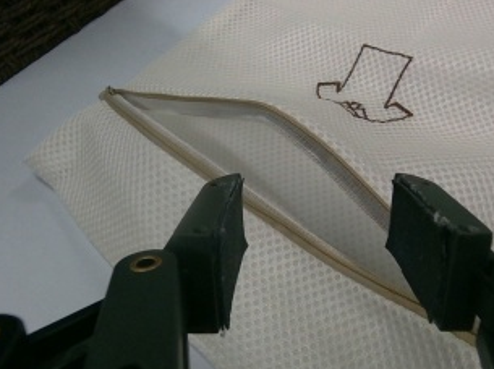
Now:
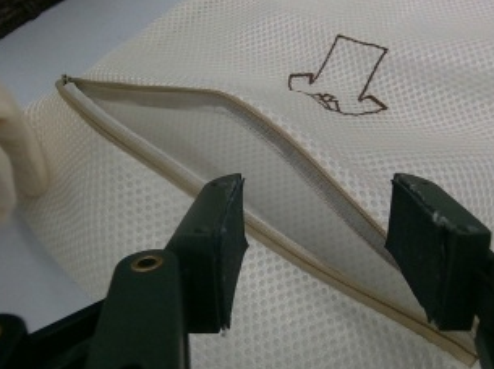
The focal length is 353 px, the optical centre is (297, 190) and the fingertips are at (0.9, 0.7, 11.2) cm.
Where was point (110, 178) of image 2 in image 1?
[157, 184]
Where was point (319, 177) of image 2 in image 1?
[354, 182]
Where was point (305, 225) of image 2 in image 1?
[336, 227]
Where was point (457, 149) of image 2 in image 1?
[482, 155]
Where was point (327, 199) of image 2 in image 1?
[361, 203]
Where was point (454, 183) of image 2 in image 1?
[480, 188]
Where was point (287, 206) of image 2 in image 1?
[319, 209]
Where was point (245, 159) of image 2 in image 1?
[282, 163]
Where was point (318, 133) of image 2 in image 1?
[349, 140]
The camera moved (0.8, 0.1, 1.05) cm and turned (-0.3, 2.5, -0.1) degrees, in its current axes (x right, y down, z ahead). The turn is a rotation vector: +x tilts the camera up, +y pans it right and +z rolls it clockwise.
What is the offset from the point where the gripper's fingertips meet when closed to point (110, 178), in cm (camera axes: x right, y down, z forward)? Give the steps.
Match in image 1: (157, 184)
Lens distortion: small
Corrected for the turn = (157, 184) rotated by (0.3, -2.5, 0.1) degrees = (139, 182)
Shift in x = 139 − 110 = 29 px
Pixels from centre = 139 − 297 = -158 px
Depth = (focal length × move right − pixels from centre × move ahead) ÷ shift = (353 × 0.8 − (-158) × 1.05) ÷ 29 = (282.4 − (-165.9)) ÷ 29 = 448.3 ÷ 29 = 15.5 cm
Right of the camera = (x − centre x) × depth ÷ focal length = (110 − 297) × 15.5 ÷ 353 = -8.2 cm
Down from the camera = (y − centre y) × depth ÷ focal length = (178 − 190) × 15.5 ÷ 353 = -0.5 cm
From the fingertips = (right, down, depth) − fingertips = (-8.2, -0.5, 15.5) − (0.9, 0.7, 11.2) = (-9.1, -1.2, 4.3) cm
Between the fingers? no
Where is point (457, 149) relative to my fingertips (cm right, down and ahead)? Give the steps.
Match in image 1: (482, 155)
Lens distortion: small
Corrected for the turn = (482, 155) rotated by (0.3, -2.5, 0.1) degrees = (463, 154)
Shift in x = 463 − 457 = 6 px, too small to triangulate
Depth ≈ 17.4 cm
Right of the camera = (x − centre x) × depth ÷ focal length = (457 − 297) × 17.4 ÷ 353 = 7.9 cm
Down from the camera = (y − centre y) × depth ÷ focal length = (149 − 190) × 17.4 ÷ 353 = -2.0 cm
From the fingertips = (right, down, depth) − fingertips = (7.9, -2.0, 17.4) − (0.9, 0.7, 11.2) = (7.0, -2.7, 6.2) cm
Between the fingers? no
